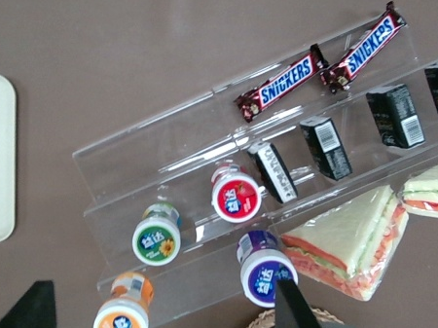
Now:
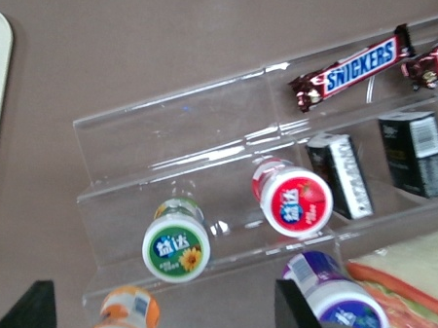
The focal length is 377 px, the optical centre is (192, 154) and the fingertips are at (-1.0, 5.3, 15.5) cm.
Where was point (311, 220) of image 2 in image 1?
[248, 209]
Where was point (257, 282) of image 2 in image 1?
[220, 258]
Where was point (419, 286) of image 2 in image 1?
[319, 245]
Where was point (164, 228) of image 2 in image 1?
[145, 228]
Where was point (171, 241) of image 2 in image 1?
[151, 236]
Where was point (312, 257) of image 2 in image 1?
[254, 235]
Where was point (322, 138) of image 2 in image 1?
[257, 145]
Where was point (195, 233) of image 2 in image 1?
[167, 229]
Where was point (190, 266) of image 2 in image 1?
[167, 252]
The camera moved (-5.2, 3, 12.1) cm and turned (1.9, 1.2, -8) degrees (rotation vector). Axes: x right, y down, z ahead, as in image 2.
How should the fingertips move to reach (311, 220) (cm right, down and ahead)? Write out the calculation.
Match in image 1: (248, 209)
Lens distortion: small
Corrected for the turn = (248, 209) rotated by (-1.9, -1.2, 8) degrees = (231, 228)
Shift in x = 231 − 311 = -80 px
Pixels from centre = 231 − 192 = 39 px
Depth = (focal length × move right − pixels from centre × move ahead) ÷ shift = (377 × (-5.2) − 39 × 12.1) ÷ (-80) = (-1960.4 − 471.9) ÷ (-80) = -2432.3 ÷ (-80) = 30.4 cm
Right of the camera = (x − centre x) × depth ÷ focal length = (311 − 192) × 30.4 ÷ 377 = 9.6 cm
Down from the camera = (y − centre y) × depth ÷ focal length = (220 − 154) × 30.4 ÷ 377 = 5.3 cm
Offset = (right, down, depth) − fingertips = (9.6, 5.3, 30.4) − (-1.0, 5.3, 15.5) = (10.6, 0.0, 14.9) cm
Between the fingers? no
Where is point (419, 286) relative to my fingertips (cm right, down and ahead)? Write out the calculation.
Match in image 1: (319, 245)
Lens distortion: small
Corrected for the turn = (319, 245) rotated by (-1.9, -1.2, 8) degrees = (297, 274)
Shift in x = 297 − 419 = -122 px
Pixels from centre = 297 − 192 = 105 px
Depth = (focal length × move right − pixels from centre × move ahead) ÷ shift = (377 × (-5.2) − 105 × 12.1) ÷ (-122) = (-1960.4 − 1270.5) ÷ (-122) = -3230.9 ÷ (-122) = 26.5 cm
Right of the camera ≈ 16.2 cm
Down from the camera ≈ 9.4 cm
Offset = (right, down, depth) − fingertips = (16.2, 9.4, 26.5) − (-1.0, 5.3, 15.5) = (17.2, 4.1, 11.0) cm
Between the fingers? no
